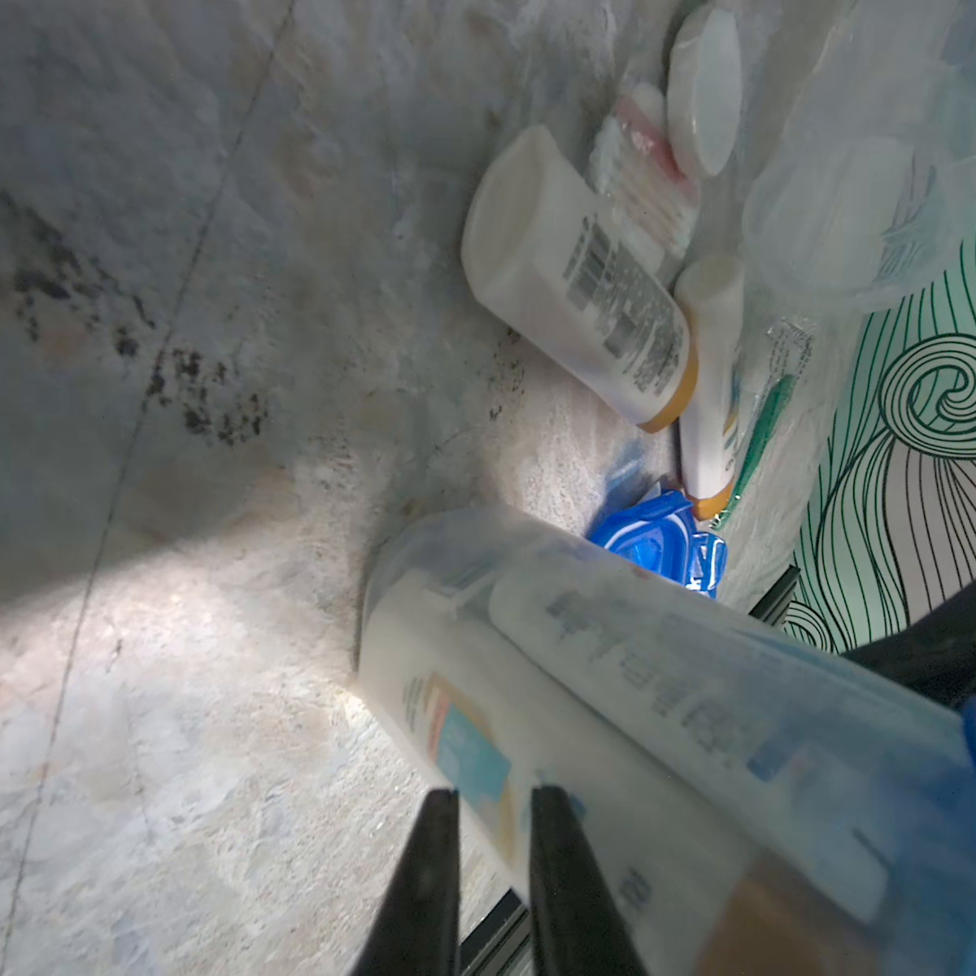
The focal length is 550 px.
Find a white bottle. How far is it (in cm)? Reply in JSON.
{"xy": [556, 276], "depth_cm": 13.3}
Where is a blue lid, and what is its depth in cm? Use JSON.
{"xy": [654, 533], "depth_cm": 25.4}
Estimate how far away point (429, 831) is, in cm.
8.0
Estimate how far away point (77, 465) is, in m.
0.09
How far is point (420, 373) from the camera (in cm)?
14.1
